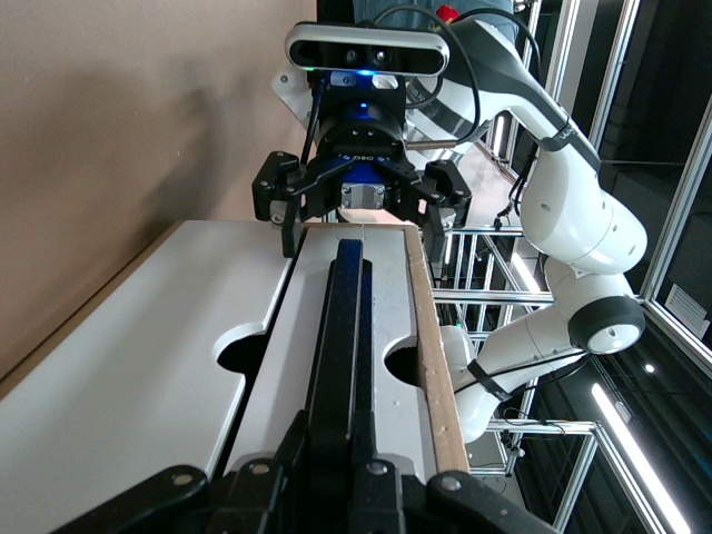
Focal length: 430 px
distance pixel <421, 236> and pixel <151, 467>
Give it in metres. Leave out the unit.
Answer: 0.231
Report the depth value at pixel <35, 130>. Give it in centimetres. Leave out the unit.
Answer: 22.1
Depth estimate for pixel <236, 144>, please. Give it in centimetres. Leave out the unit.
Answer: 55.1
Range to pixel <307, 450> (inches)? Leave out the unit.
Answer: 5.5
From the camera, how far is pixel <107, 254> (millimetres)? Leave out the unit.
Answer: 289
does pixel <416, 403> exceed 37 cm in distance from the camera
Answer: no
